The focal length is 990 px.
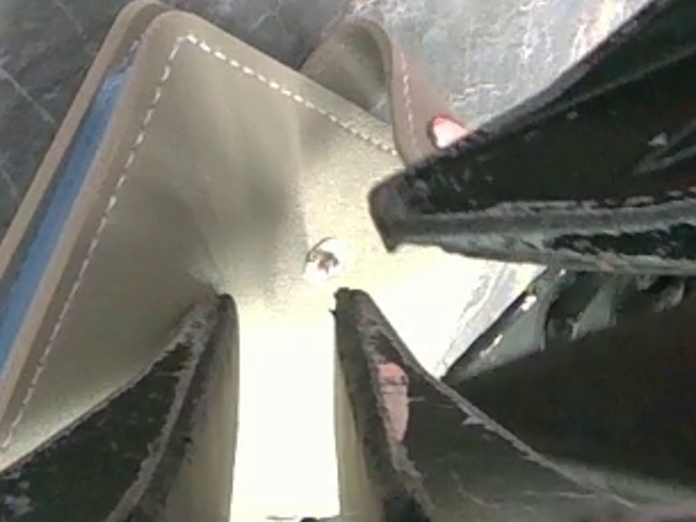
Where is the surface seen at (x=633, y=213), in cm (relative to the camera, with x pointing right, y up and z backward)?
(3.2, 0.6, -11.5)

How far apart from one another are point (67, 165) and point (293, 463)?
7.9 cm

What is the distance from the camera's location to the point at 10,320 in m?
0.13

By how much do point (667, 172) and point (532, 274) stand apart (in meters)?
0.17

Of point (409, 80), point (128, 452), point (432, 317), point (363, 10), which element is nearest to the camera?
point (128, 452)

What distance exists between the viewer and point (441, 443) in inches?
3.49

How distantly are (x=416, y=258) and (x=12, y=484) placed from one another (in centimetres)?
11.8

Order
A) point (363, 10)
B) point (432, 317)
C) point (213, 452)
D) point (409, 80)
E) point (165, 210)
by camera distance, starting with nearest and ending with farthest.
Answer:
point (213, 452) < point (165, 210) < point (409, 80) < point (363, 10) < point (432, 317)

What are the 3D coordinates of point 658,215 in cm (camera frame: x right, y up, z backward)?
(3.5, 0.5, -11.3)

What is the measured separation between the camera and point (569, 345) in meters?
0.17

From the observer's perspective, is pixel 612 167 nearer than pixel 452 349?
Yes

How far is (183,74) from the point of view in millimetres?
127

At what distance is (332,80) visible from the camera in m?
0.17

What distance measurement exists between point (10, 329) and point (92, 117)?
3.0 centimetres

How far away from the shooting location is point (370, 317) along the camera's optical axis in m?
0.13

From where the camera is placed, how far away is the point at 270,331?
16.1 centimetres

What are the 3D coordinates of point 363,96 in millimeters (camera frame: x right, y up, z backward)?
(2, 28, -168)

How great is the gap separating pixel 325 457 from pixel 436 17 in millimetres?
91

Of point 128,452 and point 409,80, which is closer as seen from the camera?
point 128,452

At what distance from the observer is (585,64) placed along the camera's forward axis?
13.7 centimetres

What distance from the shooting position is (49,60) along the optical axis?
5.11 inches

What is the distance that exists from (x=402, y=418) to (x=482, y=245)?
3.9 centimetres

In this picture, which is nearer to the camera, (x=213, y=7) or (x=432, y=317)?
(x=213, y=7)
